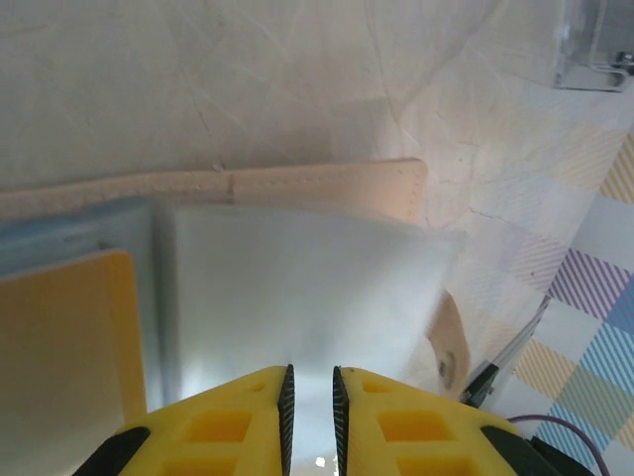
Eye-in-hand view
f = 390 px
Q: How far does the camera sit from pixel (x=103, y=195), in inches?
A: 2.8
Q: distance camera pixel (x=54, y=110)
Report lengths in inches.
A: 2.4
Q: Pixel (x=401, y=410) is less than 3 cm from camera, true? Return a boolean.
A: false
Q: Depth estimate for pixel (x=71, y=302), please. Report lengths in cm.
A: 6.3
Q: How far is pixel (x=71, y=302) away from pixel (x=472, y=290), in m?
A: 0.260
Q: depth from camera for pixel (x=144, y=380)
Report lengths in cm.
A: 8.2
